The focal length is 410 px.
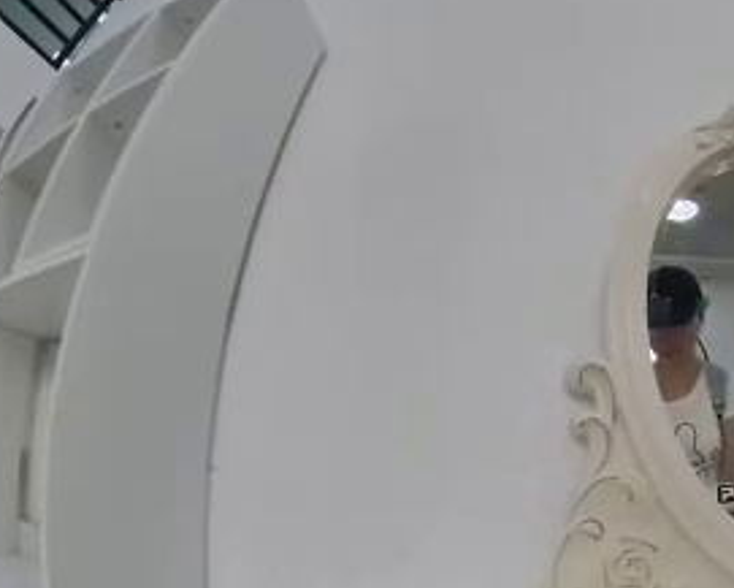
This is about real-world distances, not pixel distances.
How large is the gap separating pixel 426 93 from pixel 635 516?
0.75 metres

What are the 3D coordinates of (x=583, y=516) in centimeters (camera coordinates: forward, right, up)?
(33.5, 20.6, -22.8)

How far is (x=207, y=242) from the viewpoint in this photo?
0.69 m

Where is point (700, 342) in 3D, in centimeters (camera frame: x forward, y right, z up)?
(37.8, 39.0, -4.3)

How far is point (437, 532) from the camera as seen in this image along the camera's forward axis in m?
0.44

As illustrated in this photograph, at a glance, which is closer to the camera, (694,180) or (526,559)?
(526,559)

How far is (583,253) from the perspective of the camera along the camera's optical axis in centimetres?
47.9

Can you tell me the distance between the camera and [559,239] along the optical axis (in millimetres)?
503

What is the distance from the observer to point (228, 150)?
28.87 inches

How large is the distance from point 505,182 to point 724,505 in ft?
1.72

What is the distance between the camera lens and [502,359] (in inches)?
18.93

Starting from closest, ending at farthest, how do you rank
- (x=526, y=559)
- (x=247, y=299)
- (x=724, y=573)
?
(x=724, y=573)
(x=526, y=559)
(x=247, y=299)

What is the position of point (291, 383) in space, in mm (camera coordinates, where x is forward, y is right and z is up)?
(616, -111, -123)

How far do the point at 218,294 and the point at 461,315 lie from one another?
39.7 cm

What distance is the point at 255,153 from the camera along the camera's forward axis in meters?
0.79

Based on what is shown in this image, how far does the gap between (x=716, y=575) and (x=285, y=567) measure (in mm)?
545

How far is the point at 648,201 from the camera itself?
44.5 cm

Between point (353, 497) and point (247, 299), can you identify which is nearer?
point (353, 497)

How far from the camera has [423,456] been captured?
0.48 meters

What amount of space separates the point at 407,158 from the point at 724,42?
2.006ft

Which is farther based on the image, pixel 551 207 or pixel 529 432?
pixel 551 207

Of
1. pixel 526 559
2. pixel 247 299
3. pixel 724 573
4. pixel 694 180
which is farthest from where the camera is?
pixel 247 299

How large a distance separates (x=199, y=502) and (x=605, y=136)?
80.7 centimetres
